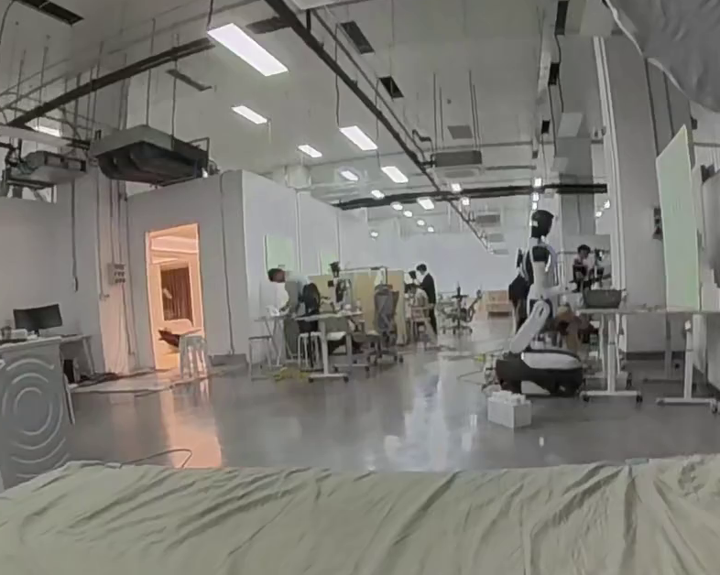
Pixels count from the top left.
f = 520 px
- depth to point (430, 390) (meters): 4.813
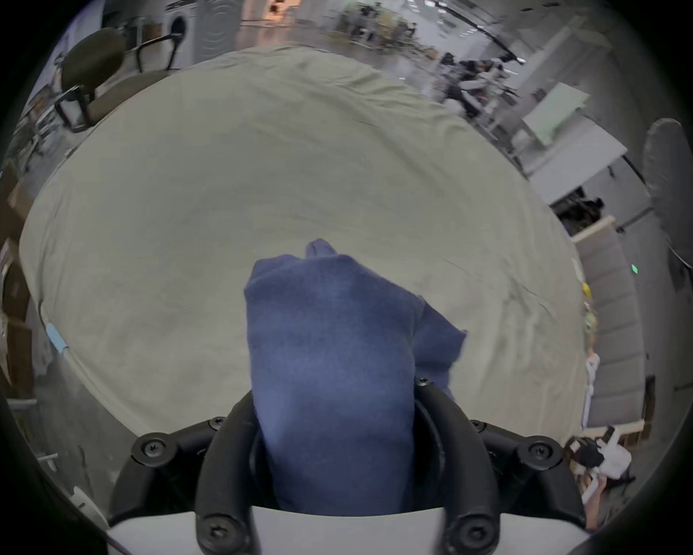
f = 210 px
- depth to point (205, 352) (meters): 0.143
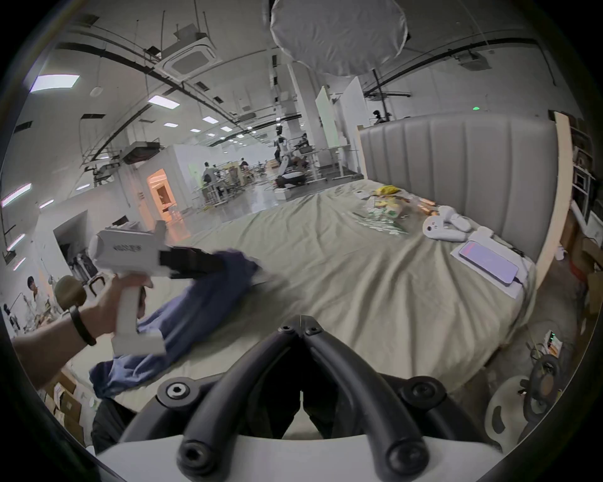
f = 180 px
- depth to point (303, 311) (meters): 0.353
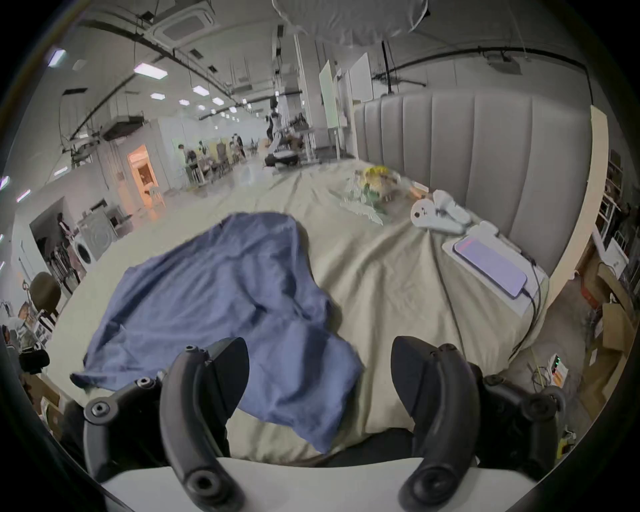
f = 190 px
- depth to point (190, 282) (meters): 0.363
